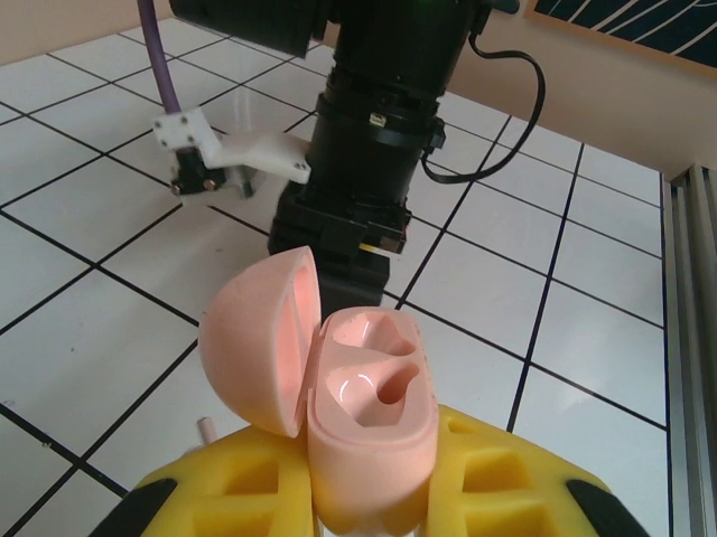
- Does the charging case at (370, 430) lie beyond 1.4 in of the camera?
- Yes
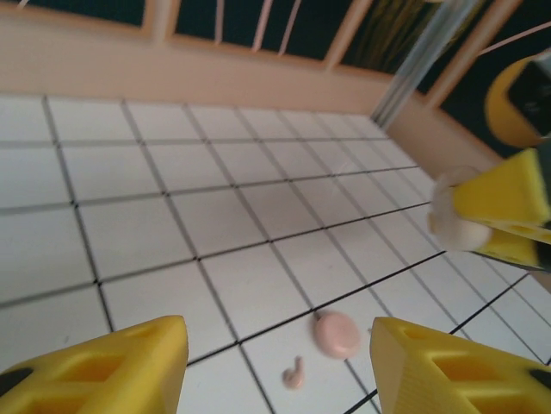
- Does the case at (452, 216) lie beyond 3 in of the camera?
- Yes
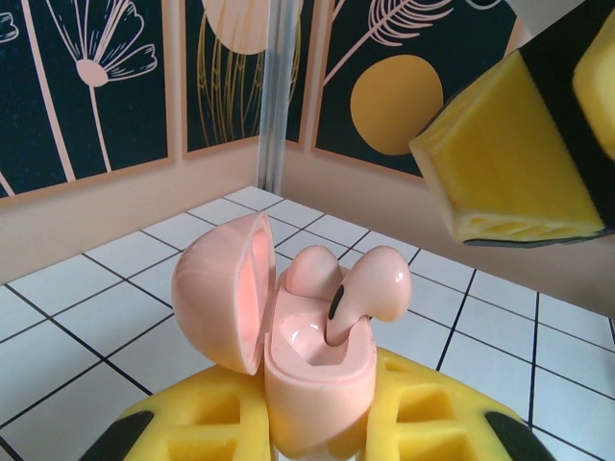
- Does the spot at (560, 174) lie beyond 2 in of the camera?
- Yes
